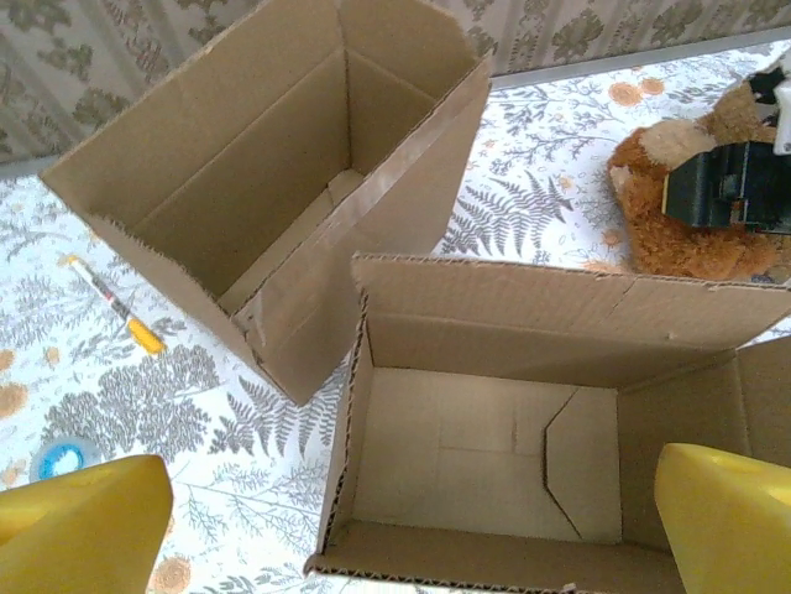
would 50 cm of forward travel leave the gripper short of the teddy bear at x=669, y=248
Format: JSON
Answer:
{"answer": false}
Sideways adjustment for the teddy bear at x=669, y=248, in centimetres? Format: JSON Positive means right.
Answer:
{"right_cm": 24.3}
